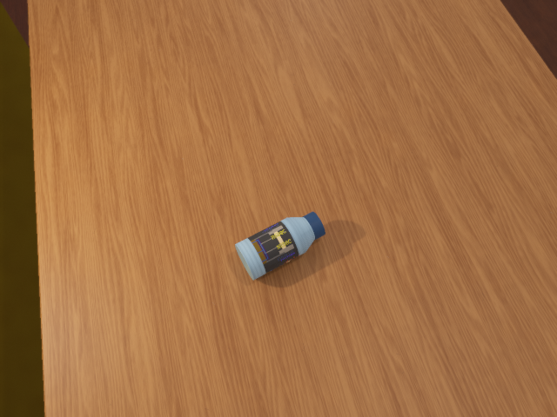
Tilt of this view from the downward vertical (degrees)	29 deg
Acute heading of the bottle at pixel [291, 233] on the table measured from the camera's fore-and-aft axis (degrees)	66 deg
